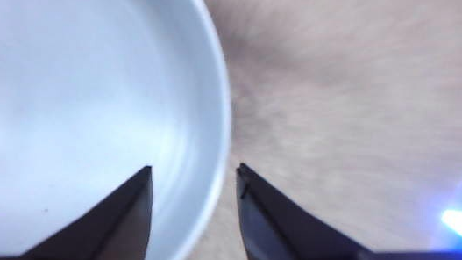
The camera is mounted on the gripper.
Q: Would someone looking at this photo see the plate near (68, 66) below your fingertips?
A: no
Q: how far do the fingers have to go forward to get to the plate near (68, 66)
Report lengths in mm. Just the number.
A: 75
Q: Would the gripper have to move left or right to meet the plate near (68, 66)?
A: left
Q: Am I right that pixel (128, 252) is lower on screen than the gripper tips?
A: yes
